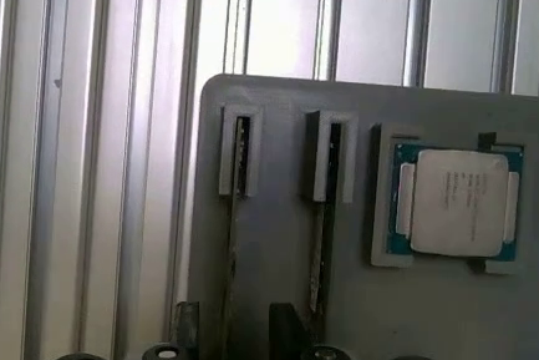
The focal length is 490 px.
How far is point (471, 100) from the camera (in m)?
0.211
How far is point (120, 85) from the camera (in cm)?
22.0
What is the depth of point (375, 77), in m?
0.217
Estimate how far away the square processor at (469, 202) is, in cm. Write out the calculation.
Actual size ≈ 5.1 cm
Edge pixels: (391, 198), (516, 205)
Size in the image = √((516 - 391)² + (205 - 198)²) = 125 px
Distance = focal length · actual size / size in the image = 490 · 5.1 / 125 = 20.0 cm
